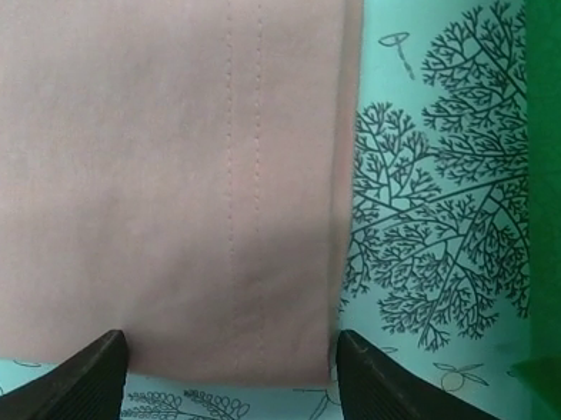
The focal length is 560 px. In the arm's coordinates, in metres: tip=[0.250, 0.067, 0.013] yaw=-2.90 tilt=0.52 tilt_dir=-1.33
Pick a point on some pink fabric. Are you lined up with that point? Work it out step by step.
Pink fabric: at (59, 133)
Where the gripper would land: (230, 340)
Error right in the image ~ -0.040 m
Error up in the image ~ 0.055 m
Image right, in the arm's axes = (cos(yaw), sin(yaw)) = (cos(-2.90), sin(-2.90)) = (-0.971, -0.239)
Image up, in the arm's axes = (-sin(yaw), cos(yaw)) = (0.239, -0.971)
Move = error right * image right + error up * image up = -0.040 * (-0.971, -0.239) + 0.055 * (0.239, -0.971) = (0.052, -0.044) m
Target = tip + move = (0.250, 0.067) + (0.052, -0.044) = (0.302, 0.023) m
Distance to move = sqrt(0.052**2 + (-0.044)**2) = 0.068 m
Lined up (within 0.02 m)? 0.068 >= 0.02, so no
